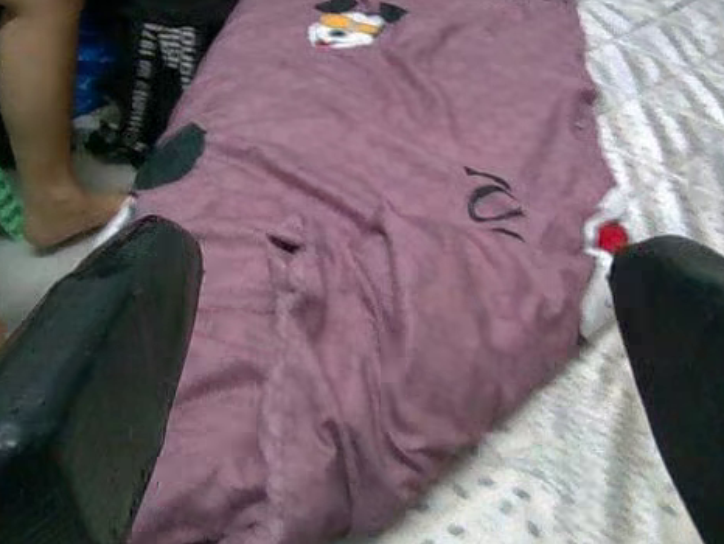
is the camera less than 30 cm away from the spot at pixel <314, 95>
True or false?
False.

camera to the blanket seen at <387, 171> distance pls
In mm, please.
528 mm.

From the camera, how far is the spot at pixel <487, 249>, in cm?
40.1 cm.

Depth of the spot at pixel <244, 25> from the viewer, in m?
0.781 m.

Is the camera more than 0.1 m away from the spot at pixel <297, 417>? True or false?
True.

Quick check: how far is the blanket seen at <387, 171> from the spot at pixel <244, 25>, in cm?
38.0 cm.

